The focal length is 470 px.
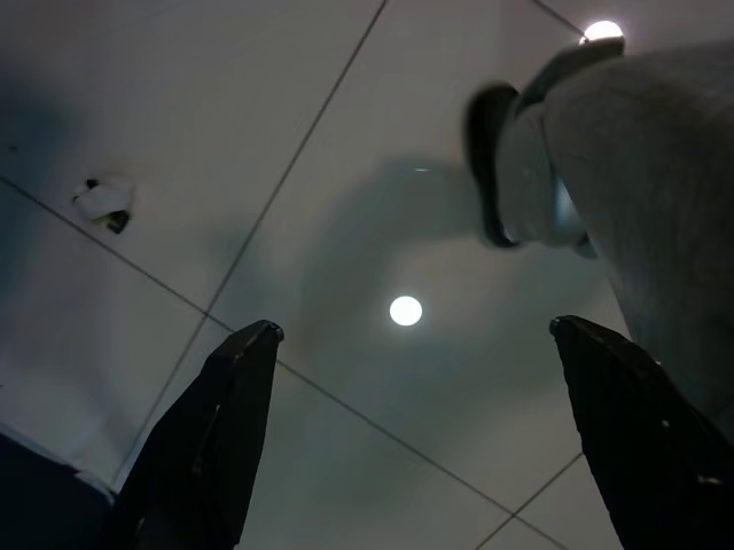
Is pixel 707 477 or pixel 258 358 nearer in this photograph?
pixel 707 477

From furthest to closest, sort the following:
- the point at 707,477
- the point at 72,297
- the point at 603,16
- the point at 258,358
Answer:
1. the point at 72,297
2. the point at 603,16
3. the point at 258,358
4. the point at 707,477

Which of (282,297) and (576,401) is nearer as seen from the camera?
(576,401)

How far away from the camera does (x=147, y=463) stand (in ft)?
0.218

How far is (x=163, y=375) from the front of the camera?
30.10 inches

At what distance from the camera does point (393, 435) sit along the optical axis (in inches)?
28.99

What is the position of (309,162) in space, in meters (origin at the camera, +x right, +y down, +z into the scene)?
(-0.081, -0.145, 0.609)

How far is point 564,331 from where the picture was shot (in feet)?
0.358

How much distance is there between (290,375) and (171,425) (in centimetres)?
65.3

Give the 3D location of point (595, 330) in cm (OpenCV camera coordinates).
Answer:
(4.7, 1.2, 9.7)

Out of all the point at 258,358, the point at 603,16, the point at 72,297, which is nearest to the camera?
the point at 258,358

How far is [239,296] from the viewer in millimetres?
672

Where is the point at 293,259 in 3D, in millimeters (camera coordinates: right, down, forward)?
(-108, -19, 646)

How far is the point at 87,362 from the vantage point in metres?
0.803

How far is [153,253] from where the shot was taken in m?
0.689

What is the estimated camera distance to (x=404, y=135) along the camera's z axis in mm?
580

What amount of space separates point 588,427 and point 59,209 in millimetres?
805

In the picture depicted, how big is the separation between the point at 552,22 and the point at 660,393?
0.565 meters

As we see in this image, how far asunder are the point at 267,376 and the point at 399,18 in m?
0.550

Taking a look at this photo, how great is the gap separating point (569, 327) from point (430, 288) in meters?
0.534

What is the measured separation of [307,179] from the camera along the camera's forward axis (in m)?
0.614

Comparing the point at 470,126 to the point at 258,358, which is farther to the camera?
the point at 470,126

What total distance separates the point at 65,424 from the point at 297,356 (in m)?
0.488
